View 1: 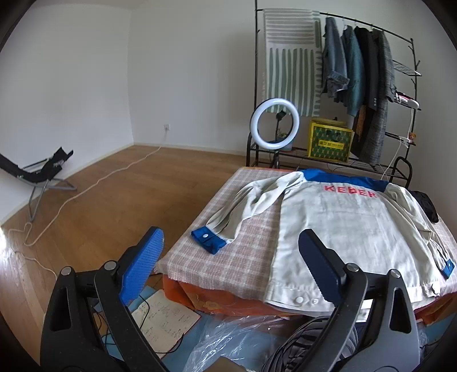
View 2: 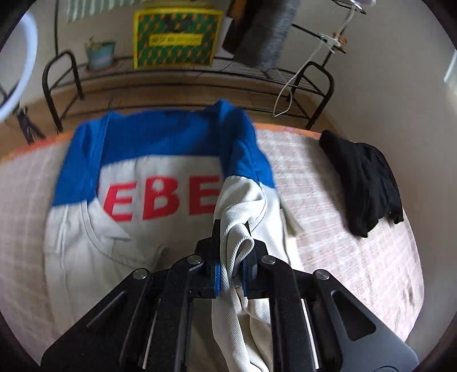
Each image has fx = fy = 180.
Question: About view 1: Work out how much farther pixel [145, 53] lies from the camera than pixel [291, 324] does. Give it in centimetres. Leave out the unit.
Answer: 130.2

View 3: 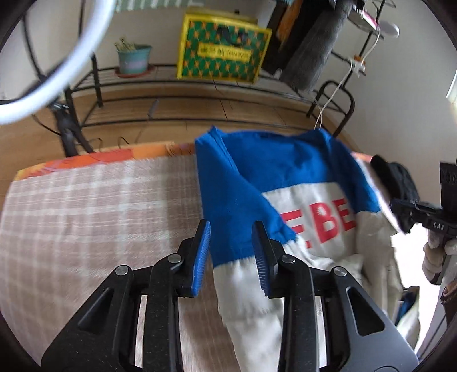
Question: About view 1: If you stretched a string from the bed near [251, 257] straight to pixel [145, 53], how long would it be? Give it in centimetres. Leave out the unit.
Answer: 261.0

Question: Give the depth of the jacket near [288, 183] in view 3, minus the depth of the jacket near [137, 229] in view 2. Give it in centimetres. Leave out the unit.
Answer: 7.0

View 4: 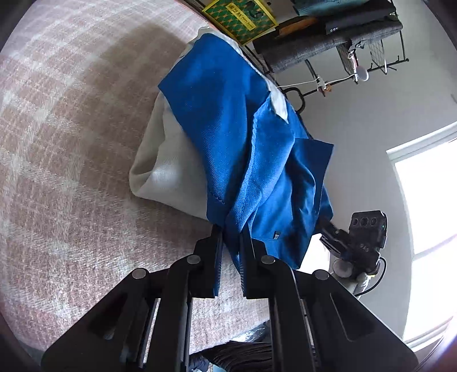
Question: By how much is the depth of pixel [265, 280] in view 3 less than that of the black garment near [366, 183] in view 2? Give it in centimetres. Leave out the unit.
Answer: 16.4

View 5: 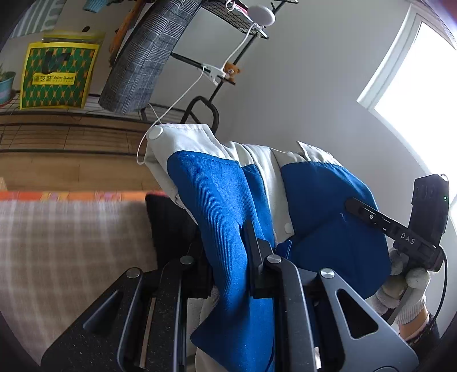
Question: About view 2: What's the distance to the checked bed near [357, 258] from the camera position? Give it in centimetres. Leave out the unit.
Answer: 20.5

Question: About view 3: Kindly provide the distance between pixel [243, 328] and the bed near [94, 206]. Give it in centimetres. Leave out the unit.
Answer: 20.0

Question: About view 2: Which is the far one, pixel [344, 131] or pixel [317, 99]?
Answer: pixel [317, 99]

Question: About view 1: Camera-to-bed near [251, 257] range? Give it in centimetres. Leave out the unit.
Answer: 38.4

